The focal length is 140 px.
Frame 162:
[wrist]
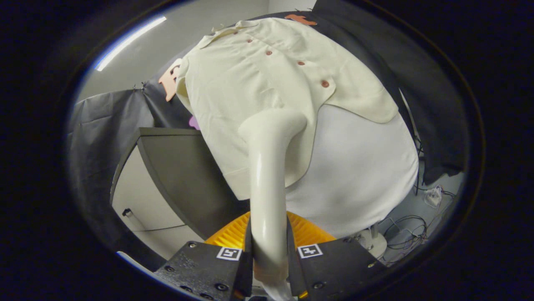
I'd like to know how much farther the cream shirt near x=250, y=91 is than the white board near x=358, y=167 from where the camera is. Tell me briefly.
Roughly 3.2 centimetres.

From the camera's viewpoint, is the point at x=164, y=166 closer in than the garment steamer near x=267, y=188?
nope

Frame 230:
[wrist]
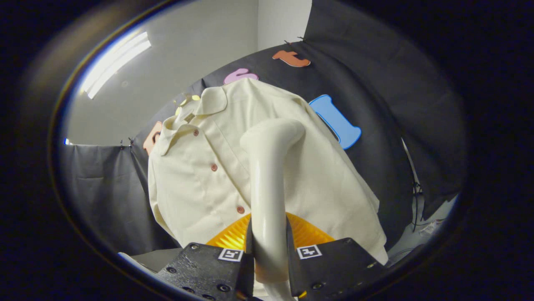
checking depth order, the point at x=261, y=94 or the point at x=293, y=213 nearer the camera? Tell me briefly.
The nearer one is the point at x=293, y=213.

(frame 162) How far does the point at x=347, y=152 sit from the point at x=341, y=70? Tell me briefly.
They're about 19.2 centimetres apart.

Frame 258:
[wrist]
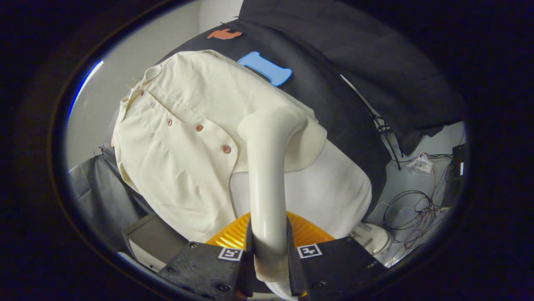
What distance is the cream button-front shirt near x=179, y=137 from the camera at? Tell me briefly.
It's 21.5 centimetres away.

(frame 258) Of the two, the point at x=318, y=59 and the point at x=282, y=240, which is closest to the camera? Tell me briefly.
That's the point at x=282, y=240.

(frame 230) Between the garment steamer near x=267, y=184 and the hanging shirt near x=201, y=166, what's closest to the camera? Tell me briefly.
It looks like the garment steamer is nearer.

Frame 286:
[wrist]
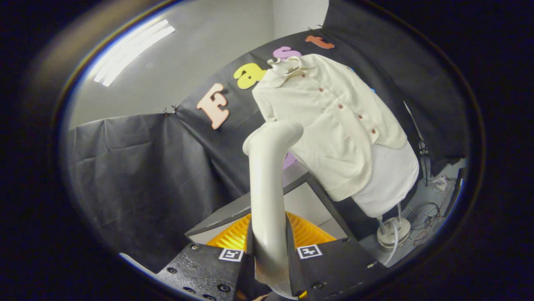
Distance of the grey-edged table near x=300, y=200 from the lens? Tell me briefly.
It's about 28.9 centimetres away.

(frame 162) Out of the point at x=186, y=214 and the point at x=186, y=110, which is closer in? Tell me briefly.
The point at x=186, y=214 is closer to the camera.

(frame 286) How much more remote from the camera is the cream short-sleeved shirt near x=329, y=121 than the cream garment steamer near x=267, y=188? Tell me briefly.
28.6 centimetres, approximately.

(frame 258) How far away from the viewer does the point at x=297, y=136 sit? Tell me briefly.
I'd estimate 21.4 centimetres.

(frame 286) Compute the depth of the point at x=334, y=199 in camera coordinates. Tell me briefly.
It's about 41.4 centimetres away.

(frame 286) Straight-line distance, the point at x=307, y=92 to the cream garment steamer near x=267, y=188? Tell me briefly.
Roughly 44.4 centimetres.

